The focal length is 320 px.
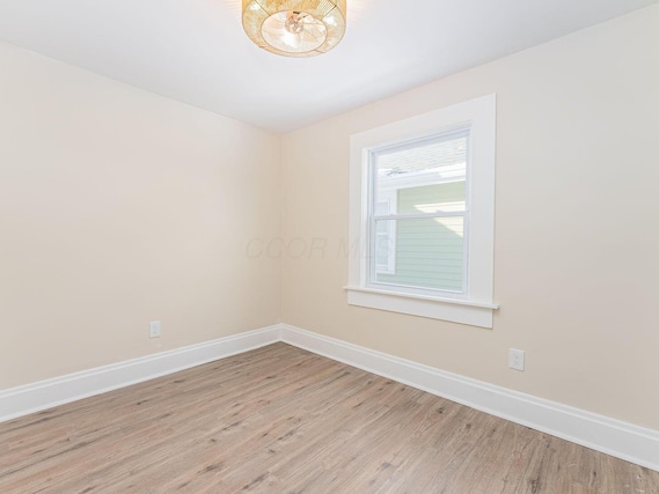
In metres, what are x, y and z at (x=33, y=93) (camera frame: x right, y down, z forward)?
(-1.95, -1.01, 2.01)

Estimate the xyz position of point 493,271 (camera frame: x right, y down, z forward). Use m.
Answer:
(1.11, 0.16, 2.18)

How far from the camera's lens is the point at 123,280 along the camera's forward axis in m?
2.43

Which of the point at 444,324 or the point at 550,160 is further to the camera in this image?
the point at 444,324

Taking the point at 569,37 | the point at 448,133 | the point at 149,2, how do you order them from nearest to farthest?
1. the point at 149,2
2. the point at 569,37
3. the point at 448,133

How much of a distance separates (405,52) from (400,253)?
1519mm

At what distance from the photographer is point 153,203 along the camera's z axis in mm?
2582

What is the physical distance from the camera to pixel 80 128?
2.19 metres

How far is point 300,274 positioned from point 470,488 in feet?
7.69

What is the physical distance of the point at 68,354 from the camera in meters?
2.16

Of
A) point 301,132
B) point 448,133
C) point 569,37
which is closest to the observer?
point 569,37

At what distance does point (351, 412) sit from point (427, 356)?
0.75 metres

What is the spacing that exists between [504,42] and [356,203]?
60.2 inches

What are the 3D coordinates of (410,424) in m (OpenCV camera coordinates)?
(0.51, 1.12, 2.01)

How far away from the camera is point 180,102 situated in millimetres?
2722

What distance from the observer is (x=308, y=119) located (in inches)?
125

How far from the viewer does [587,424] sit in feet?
5.98

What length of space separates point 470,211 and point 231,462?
215 centimetres

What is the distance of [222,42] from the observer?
6.30 ft

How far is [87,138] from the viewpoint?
7.31ft

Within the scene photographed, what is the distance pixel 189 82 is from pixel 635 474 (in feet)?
11.9

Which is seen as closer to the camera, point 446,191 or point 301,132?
point 446,191

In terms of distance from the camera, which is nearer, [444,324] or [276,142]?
[444,324]
